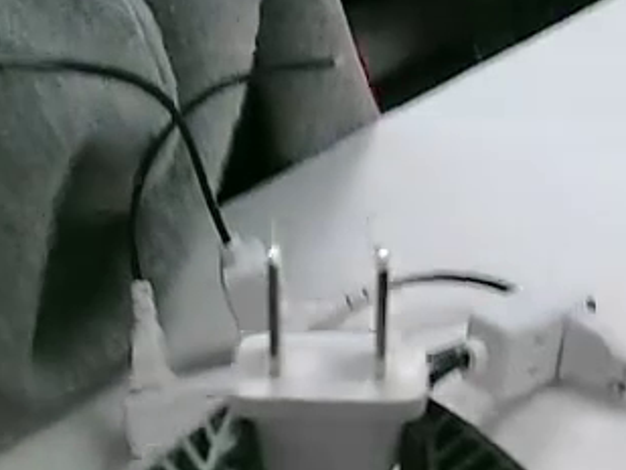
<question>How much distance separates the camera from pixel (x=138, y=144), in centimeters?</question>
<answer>The camera is 31 cm from pixel (x=138, y=144).</answer>
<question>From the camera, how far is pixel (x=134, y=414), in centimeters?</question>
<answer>30 cm, roughly.</answer>
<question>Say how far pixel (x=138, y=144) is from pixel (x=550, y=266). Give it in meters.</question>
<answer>The distance is about 0.16 m.</answer>
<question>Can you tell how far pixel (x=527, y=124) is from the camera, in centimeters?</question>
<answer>Maybe 45 cm.</answer>
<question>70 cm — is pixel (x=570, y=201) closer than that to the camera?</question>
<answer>yes</answer>
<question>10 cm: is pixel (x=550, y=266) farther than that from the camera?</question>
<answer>yes</answer>
